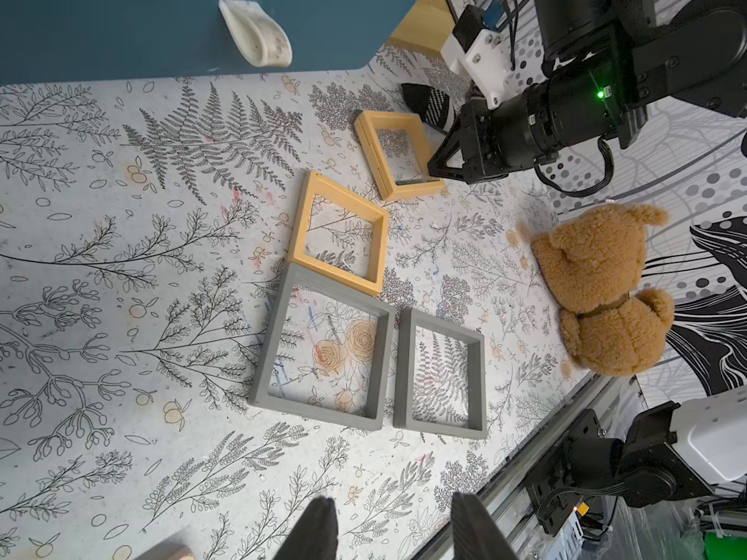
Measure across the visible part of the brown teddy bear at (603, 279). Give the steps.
True span: about 24.7 cm
Edges: (598, 206), (610, 375)
Span in pixels = sqrt((610 - 598)^2 + (375 - 206)^2) = 169 px
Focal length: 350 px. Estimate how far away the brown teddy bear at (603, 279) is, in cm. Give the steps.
Depth = focal length * true span / span in pixels = 350 * 24.7 / 169 = 51.2 cm
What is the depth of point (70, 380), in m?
0.21
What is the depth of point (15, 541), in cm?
18.0
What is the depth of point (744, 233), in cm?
56.4
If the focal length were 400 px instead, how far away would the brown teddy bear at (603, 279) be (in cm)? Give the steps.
Depth = focal length * true span / span in pixels = 400 * 24.7 / 169 = 58.5 cm
